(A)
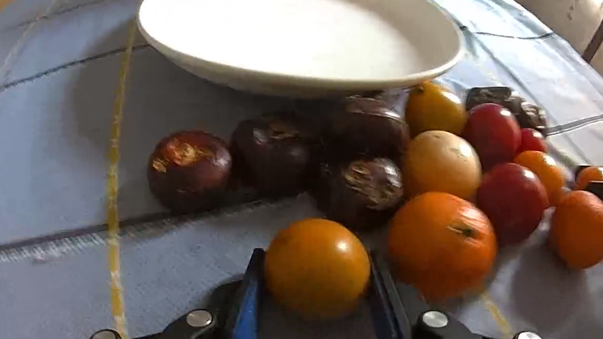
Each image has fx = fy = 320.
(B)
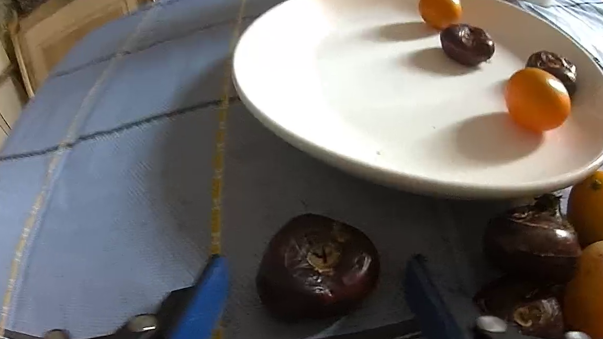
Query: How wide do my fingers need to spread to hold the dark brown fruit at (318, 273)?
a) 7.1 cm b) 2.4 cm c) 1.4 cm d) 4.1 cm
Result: d
